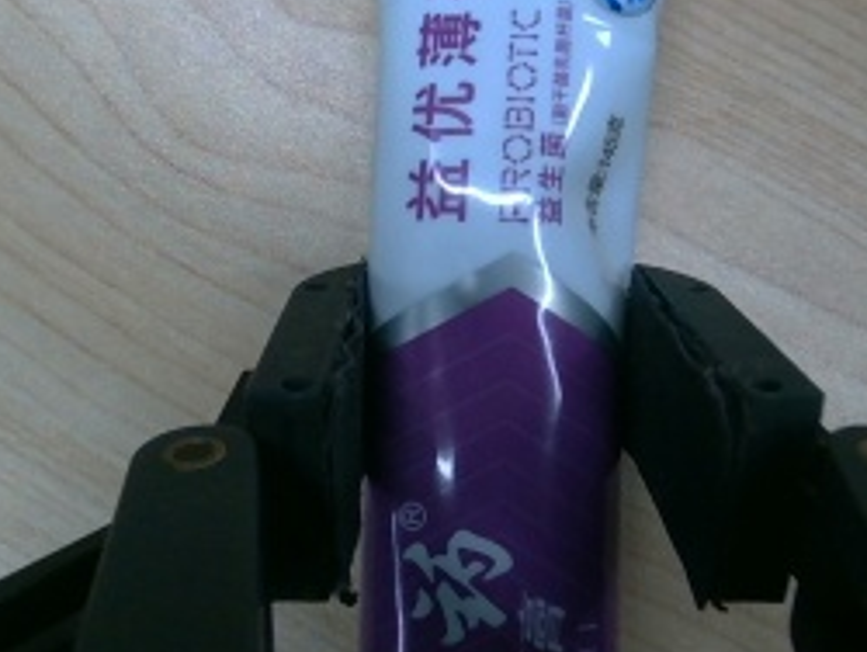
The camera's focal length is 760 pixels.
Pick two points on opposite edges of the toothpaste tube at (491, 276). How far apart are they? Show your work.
Real span ≈ 2.9 cm
Opposite edges: (368, 274), (624, 279)
Span in the image = √((624 - 368)² + (279 - 274)²) = 256 px
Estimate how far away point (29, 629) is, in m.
0.06
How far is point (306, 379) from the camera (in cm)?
6.9
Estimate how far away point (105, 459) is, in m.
0.11
